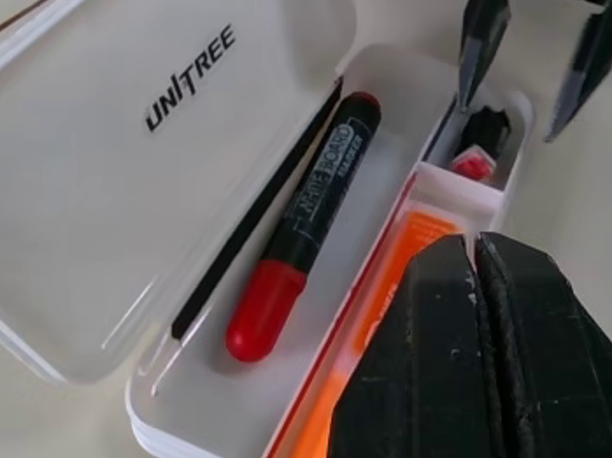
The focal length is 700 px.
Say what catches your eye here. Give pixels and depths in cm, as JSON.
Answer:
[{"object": "thin black pen", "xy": [256, 216], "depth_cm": 26.0}]

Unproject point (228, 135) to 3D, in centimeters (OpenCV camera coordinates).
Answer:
(-2.7, -3.3, 25.2)

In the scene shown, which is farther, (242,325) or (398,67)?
(398,67)

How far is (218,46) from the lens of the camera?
0.803 feet

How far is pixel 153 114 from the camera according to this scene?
0.223m

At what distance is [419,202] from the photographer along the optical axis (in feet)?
0.906

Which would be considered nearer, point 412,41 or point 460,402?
point 460,402

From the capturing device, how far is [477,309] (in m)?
0.074

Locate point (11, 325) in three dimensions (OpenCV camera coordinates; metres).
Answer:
(-0.074, 0.024, 0.187)

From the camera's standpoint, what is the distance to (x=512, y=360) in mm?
67

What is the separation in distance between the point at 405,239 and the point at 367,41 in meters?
0.131

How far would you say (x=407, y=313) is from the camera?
7.4cm

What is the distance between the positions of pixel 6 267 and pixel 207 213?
74 millimetres

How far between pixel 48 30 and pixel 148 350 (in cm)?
9.9

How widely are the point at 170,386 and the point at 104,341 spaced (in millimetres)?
31

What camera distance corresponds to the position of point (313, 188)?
26.0cm

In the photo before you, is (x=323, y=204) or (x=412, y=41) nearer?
(x=323, y=204)

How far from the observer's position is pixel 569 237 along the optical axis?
0.276 meters
